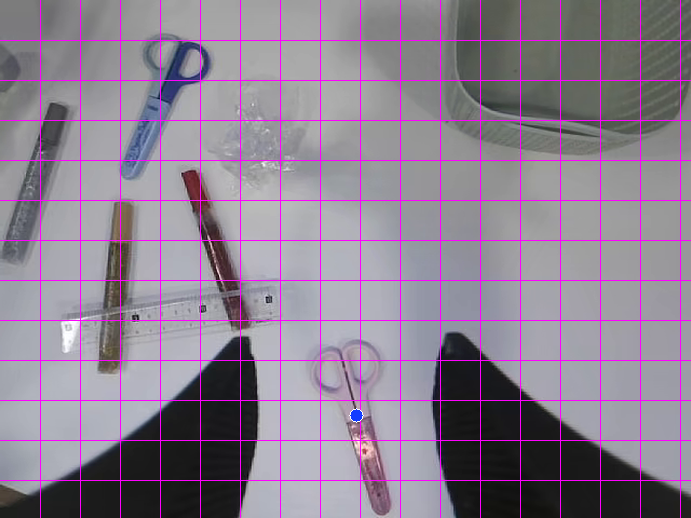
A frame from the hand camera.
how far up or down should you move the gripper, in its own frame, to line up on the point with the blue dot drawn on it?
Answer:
Nudge it 0.208m down.
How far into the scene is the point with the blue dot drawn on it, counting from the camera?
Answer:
Roughly 0.394m.
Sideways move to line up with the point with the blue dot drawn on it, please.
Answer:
It comes to 0.014m to the right.
